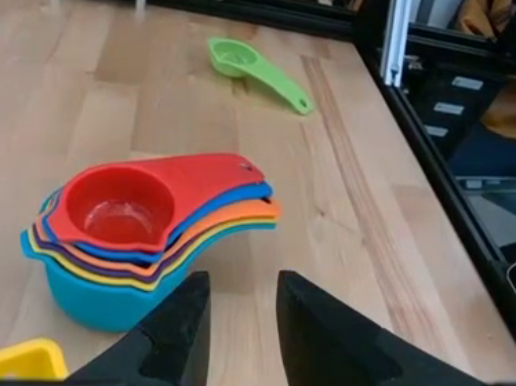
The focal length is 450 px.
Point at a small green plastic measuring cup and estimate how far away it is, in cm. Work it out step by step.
Location: (237, 61)
Endpoints: (208, 46), (308, 96)
Apparent size = √((308 − 208)² + (96 − 46)²) = 112 px
Real size ≈ 12.2 cm
Distance = focal length × real size ÷ apparent size = 450 × 12.2 ÷ 112 = 49.0 cm
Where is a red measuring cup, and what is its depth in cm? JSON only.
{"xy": [127, 200], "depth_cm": 25.8}
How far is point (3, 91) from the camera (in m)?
0.394
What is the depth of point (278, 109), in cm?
46.3
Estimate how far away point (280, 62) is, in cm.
54.1
